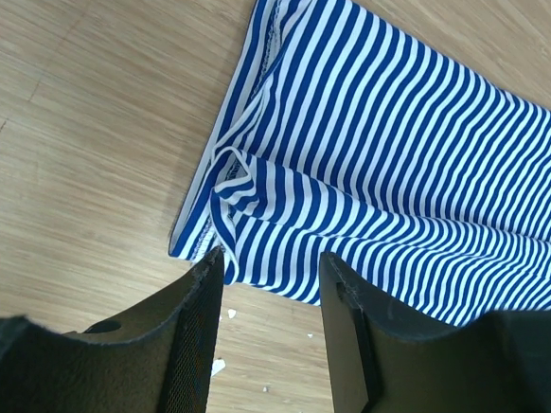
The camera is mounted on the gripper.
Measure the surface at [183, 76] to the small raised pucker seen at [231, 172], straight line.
5.7 centimeters.
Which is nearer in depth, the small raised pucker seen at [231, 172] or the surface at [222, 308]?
The small raised pucker seen at [231, 172].
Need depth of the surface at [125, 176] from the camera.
20.4 centimeters.
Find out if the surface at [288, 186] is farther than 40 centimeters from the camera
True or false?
False.
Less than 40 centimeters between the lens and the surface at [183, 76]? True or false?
True.
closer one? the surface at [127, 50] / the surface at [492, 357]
The surface at [492, 357].
